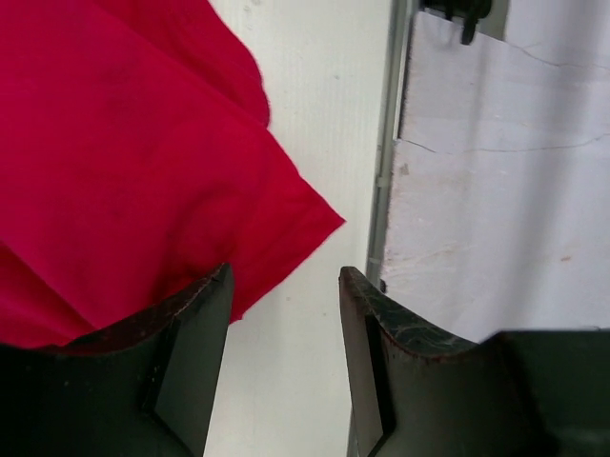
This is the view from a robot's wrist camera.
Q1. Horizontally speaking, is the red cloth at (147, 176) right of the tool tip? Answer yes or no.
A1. No

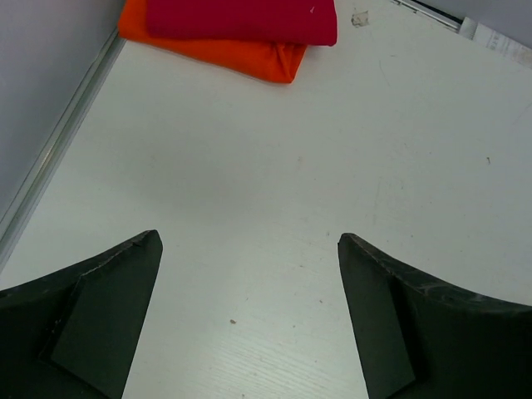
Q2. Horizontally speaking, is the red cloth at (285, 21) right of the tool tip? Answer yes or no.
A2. Yes

